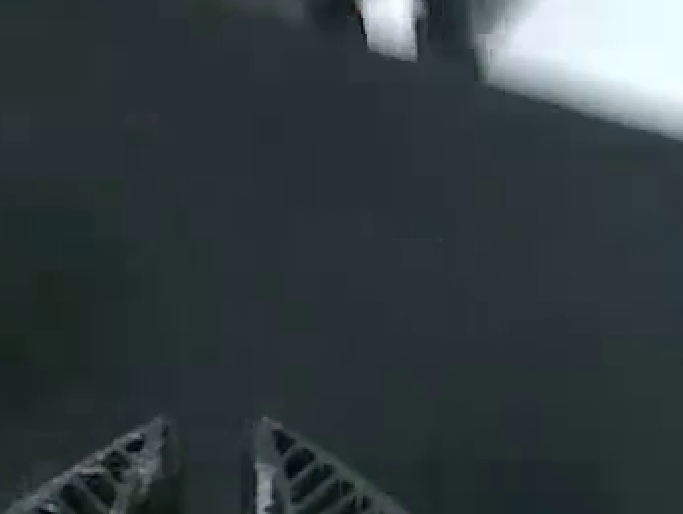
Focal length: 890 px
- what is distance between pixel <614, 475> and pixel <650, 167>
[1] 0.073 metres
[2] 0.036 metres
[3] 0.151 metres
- [3]
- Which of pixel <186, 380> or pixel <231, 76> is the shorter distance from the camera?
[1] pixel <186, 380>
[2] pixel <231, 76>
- [1]
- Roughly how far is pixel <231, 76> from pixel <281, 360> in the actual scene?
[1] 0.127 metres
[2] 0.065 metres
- [1]
